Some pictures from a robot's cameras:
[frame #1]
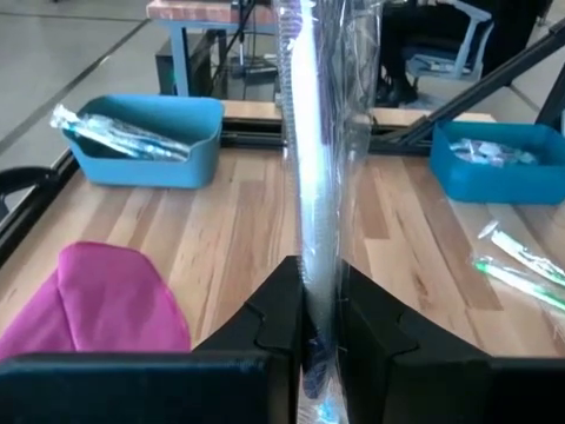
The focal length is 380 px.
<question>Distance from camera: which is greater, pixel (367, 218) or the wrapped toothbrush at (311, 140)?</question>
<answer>pixel (367, 218)</answer>
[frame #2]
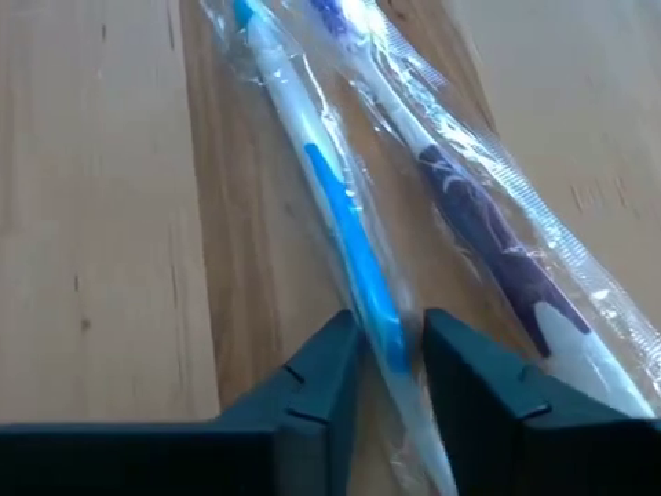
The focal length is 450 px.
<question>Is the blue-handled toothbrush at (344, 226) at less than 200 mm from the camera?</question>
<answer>yes</answer>
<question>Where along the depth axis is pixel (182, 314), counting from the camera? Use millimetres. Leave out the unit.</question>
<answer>108</answer>
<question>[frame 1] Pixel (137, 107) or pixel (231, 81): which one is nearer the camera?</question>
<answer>pixel (137, 107)</answer>
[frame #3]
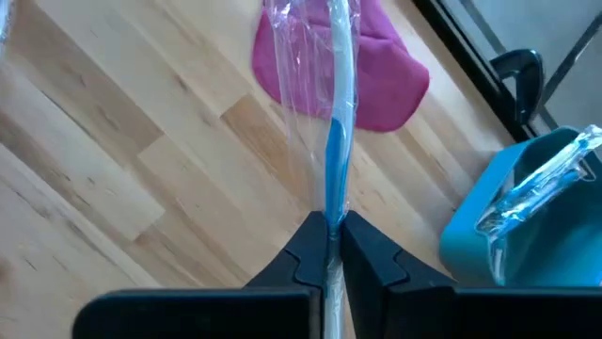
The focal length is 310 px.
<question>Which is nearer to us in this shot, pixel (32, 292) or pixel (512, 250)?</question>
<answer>pixel (32, 292)</answer>
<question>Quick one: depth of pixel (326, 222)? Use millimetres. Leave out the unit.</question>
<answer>94</answer>
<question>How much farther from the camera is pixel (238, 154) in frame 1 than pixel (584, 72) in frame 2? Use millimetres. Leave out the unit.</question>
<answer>485</answer>
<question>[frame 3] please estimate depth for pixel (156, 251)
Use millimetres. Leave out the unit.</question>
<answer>248</answer>
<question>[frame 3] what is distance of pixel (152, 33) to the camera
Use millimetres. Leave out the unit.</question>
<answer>264</answer>
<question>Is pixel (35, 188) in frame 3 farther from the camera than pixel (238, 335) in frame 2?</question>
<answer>yes</answer>
